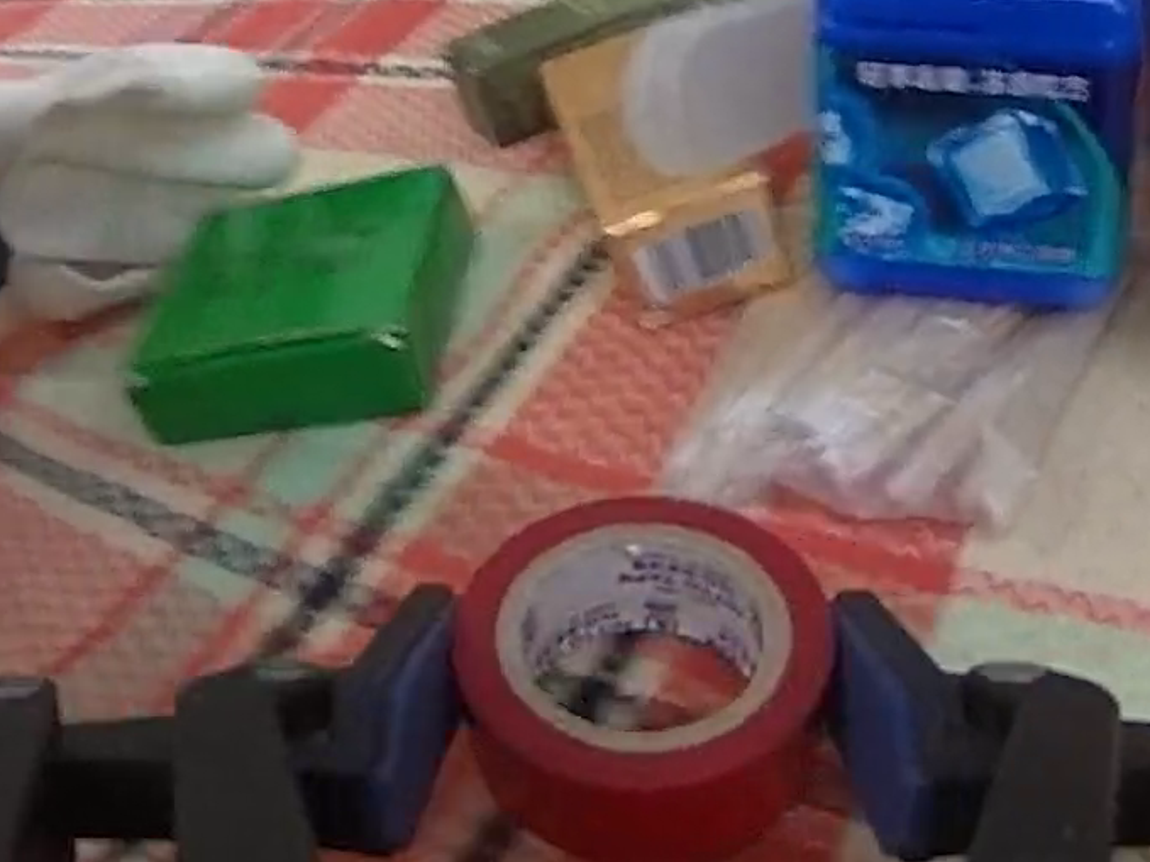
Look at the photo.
Q: If this photo were flipped vertically, which side would the blue plastic case at [978, 56] be on, left or right?
A: right
Q: Sweeping sideways from the photo's centre, which direction gets you to the edge without ever passing the blue plastic case at [978, 56], left or right?
A: left
Q: Which vertical line of a 3x3 composition grid lies farther from the green box at [310, 309]: right or left?
A: right
Q: For the longest reach from an image edge to the green box at [310, 309], should the arm enter from the left or right edge?
A: right
